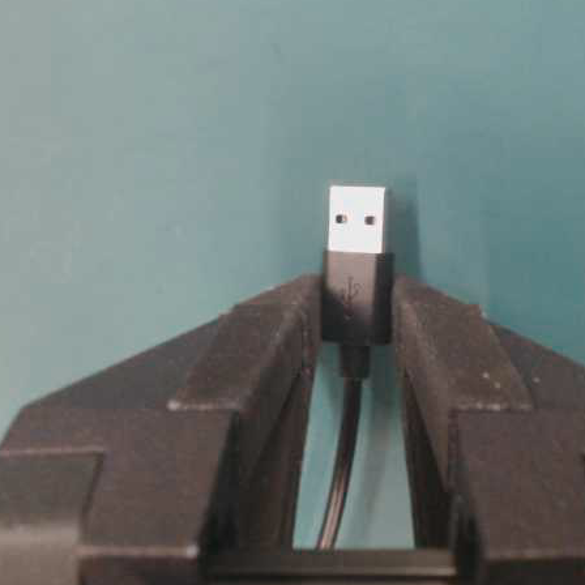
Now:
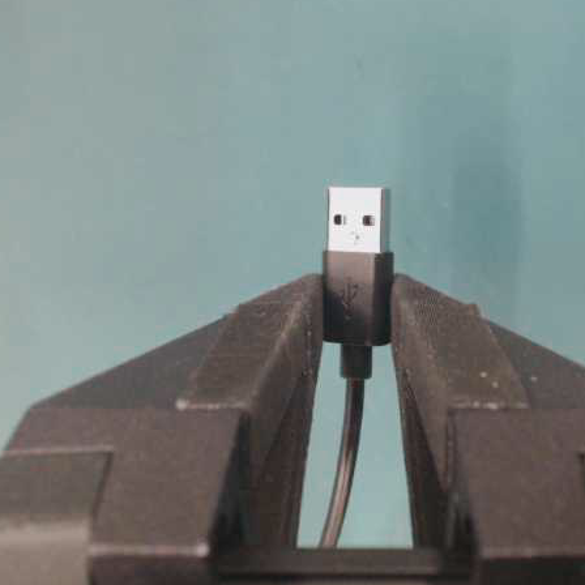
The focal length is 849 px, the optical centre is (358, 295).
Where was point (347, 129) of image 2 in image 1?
[292, 106]
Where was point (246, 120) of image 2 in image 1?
[163, 107]
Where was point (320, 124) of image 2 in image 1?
[256, 102]
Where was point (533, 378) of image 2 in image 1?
on the gripper
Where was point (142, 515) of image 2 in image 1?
on the gripper
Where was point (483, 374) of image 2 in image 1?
on the gripper
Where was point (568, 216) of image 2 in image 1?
out of view
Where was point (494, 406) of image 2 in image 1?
on the gripper
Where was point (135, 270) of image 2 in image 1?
[51, 305]
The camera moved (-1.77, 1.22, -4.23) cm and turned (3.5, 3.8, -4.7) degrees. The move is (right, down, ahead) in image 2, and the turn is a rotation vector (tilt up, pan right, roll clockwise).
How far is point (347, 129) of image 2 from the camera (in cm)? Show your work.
Match in image 1: (292, 106)
Lens distortion: small
Corrected for the turn = (292, 106) rotated by (-3.5, -3.8, 4.7) degrees = (250, 152)
Parallax in x = 250 - 347 = -97 px
Pixels from centre = 250 - 358 = -108 px
Depth = (focal length * move right - pixels from centre * move ahead) / parallax = (849 * (-1.77) - (-108) * (-4.23)) / (-97) = (-1502.73 - 456.84) / (-97) = -1959.57 / (-97) = 20.2 cm
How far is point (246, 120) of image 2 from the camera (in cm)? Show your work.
Match in image 1: (163, 107)
Lens distortion: small
Corrected for the turn = (163, 107) rotated by (-3.5, -3.8, 4.7) degrees = (120, 140)
Parallax in x = 120 - 246 = -126 px
Pixels from centre = 120 - 358 = -238 px
Depth = (focal length * move right - pixels from centre * move ahead) / parallax = (849 * (-1.77) - (-238) * (-4.23)) / (-126) = (-1502.73 - 1006.74) / (-126) = -2509.47 / (-126) = 19.9 cm
